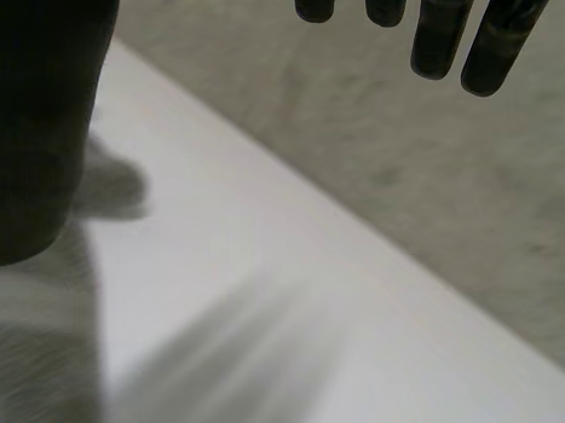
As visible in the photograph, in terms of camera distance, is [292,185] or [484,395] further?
[292,185]

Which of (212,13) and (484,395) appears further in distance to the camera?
(212,13)

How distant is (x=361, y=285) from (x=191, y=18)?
461 mm

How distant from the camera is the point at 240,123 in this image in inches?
27.69

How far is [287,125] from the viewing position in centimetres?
67.5

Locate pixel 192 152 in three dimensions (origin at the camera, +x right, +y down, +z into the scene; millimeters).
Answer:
(-110, -73, 591)

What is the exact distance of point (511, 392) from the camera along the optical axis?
506 millimetres

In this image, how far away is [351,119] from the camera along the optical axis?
636 mm

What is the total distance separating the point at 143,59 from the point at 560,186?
2.029ft

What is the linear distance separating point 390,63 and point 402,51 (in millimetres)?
21

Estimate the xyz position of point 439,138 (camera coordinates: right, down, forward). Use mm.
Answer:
(199, -93, 597)

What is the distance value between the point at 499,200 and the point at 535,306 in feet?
0.470

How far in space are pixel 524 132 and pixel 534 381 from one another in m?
0.292

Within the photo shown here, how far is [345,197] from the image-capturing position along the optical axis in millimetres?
664

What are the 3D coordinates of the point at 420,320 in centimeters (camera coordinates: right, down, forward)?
(15.6, 12.3, 54.0)

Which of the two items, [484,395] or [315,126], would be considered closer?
[484,395]

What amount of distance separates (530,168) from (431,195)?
121 millimetres

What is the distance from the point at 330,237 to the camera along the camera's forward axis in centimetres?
58.9

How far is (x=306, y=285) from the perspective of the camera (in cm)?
48.4

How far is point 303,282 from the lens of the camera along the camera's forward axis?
1.589 ft

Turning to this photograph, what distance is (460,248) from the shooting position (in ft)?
2.022
